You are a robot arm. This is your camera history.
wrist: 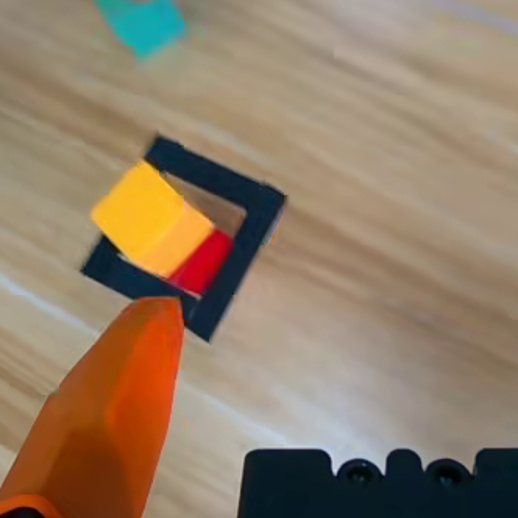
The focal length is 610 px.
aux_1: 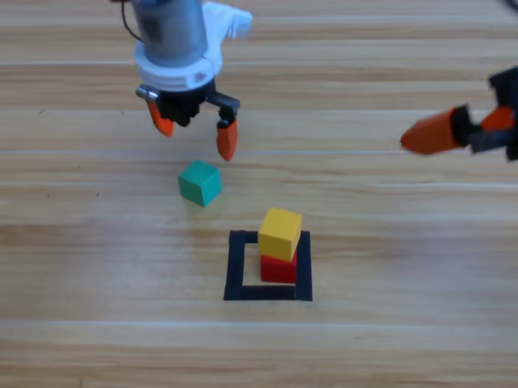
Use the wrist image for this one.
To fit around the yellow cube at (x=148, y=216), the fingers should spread 0.051 m.
